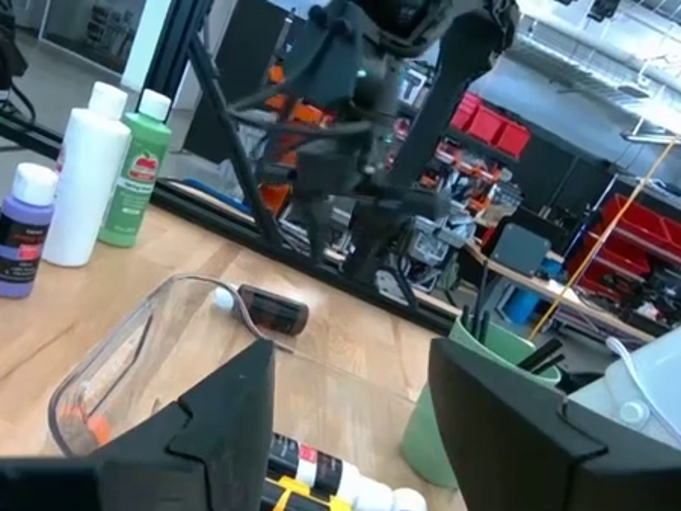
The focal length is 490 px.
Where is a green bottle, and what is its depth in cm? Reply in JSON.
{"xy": [147, 127], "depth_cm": 47.8}
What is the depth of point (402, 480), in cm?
37.2
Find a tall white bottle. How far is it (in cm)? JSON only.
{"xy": [97, 135], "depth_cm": 40.0}
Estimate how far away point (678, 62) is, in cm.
350.5
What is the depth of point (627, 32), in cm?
352.6
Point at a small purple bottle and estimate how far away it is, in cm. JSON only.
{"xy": [23, 218], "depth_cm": 34.6}
